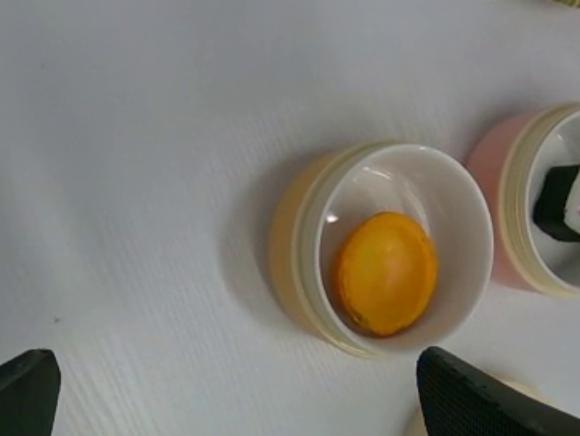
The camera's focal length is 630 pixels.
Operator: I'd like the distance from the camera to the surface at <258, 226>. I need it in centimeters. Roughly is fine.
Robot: Close to 35 cm.
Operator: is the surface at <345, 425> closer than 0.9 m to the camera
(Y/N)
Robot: Y
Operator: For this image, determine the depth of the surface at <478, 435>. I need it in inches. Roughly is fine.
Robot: 4 in, roughly.
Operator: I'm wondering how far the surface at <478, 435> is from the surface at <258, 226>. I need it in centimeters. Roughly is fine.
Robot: Best guess: 24 cm.
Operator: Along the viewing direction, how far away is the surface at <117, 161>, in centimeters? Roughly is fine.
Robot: Its depth is about 31 cm.
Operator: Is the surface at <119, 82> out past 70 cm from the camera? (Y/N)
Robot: N
